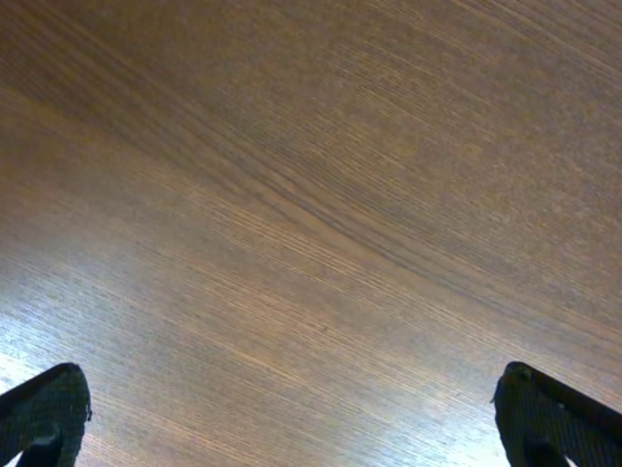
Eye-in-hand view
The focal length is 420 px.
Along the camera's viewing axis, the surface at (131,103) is 10.6 inches out.
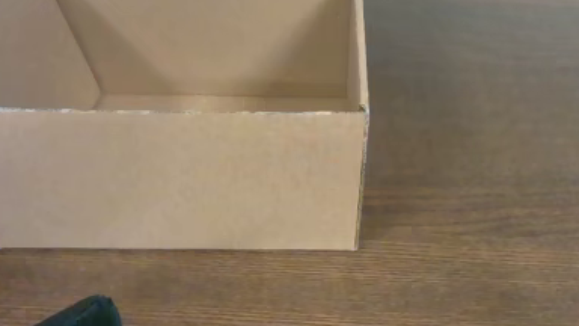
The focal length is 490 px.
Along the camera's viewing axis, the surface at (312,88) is 14.2 inches out.
